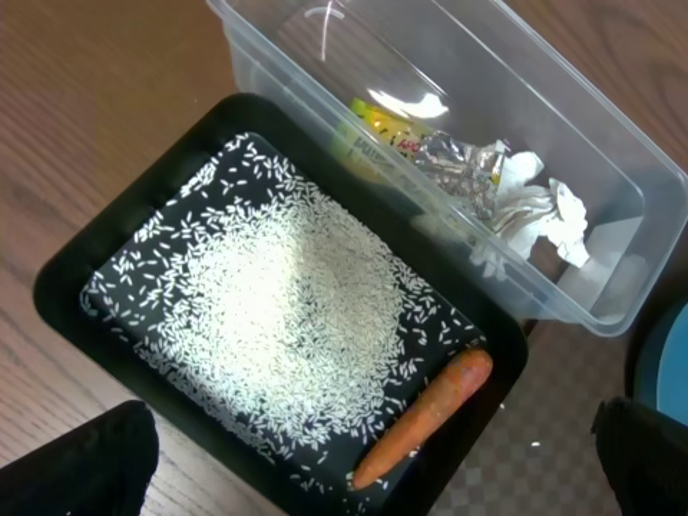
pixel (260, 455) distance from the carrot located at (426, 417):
4.5 in
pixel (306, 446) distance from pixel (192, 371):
3.6 in
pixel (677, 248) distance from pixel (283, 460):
15.1 in
